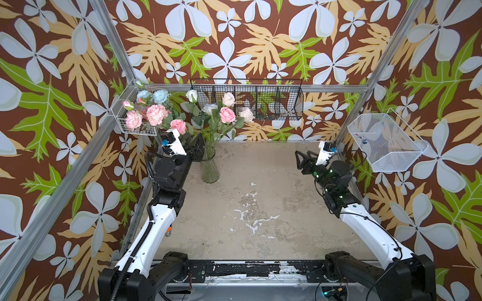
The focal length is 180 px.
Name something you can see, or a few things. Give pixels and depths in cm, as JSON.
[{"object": "white mesh basket", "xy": [387, 145], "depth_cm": 83.4}, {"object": "bluish white rose", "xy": [207, 108], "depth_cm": 81.7}, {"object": "black mounting rail", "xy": [193, 271], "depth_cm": 75.4}]
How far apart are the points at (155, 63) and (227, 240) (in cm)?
89.8
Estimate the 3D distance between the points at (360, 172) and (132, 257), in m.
1.130
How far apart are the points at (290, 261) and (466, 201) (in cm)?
59.9
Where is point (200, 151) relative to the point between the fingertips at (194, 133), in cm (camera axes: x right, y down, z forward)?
2.7, 6.6, -2.7
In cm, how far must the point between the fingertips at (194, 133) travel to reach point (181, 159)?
12.2
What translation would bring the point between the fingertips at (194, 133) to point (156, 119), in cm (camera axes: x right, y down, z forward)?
-12.2, -4.1, -4.6
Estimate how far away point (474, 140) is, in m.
0.521
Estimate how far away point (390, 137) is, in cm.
82.3
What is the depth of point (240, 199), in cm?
97.2
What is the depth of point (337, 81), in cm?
94.3
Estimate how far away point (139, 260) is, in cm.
41.2
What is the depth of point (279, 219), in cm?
90.5
